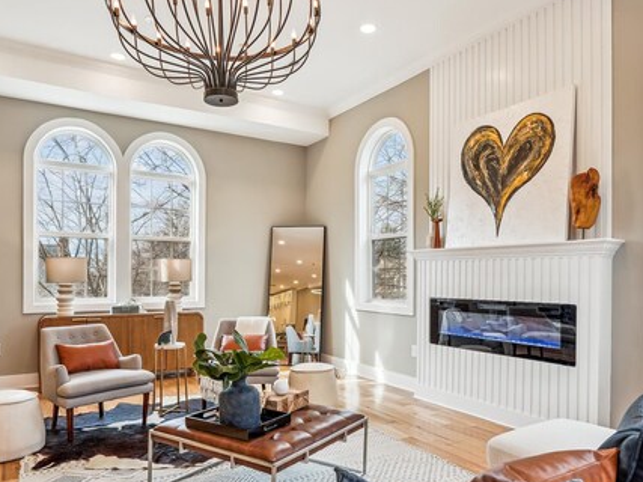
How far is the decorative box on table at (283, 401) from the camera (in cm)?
293.9
